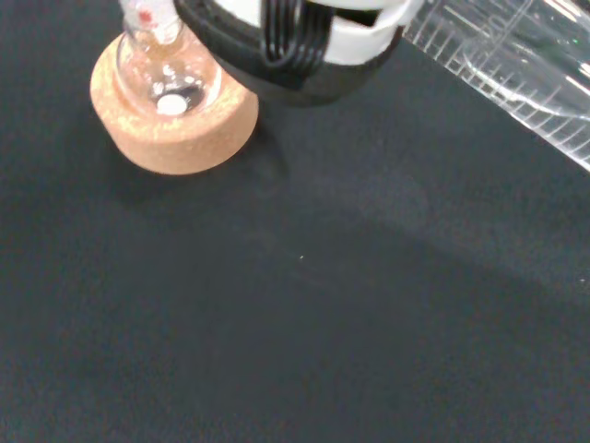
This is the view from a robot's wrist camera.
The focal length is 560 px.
flask pixel ... 170,77
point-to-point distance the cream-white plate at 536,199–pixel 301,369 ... no cream-white plate in this image
